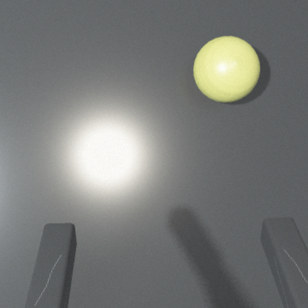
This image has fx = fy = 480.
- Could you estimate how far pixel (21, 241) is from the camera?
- Roughly 28.6 centimetres
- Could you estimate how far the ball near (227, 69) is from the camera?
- Roughly 27.5 centimetres
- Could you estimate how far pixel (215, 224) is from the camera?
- Roughly 30.8 centimetres
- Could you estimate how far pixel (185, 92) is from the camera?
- Roughly 31.0 centimetres
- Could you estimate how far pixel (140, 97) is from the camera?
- Roughly 30.4 centimetres
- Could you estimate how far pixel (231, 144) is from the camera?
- Roughly 31.3 centimetres
